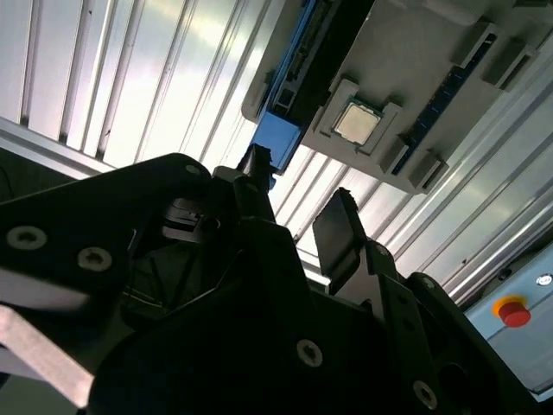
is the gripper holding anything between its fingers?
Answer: no, nothing that i can see
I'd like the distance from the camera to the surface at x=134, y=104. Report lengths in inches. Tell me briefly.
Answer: Approximately 13.4 inches.
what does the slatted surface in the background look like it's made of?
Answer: it looks like bare, silvery metal, probably aluminium.
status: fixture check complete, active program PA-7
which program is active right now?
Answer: PA-7
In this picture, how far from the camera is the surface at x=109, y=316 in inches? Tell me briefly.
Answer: 2.6 inches, roughly.
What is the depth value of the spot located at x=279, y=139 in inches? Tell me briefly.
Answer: Approximately 7.2 inches.
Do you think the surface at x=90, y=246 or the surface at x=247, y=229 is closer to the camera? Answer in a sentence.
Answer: The surface at x=90, y=246 is closest.
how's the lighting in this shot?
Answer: bright slats, but the gripper is very dark
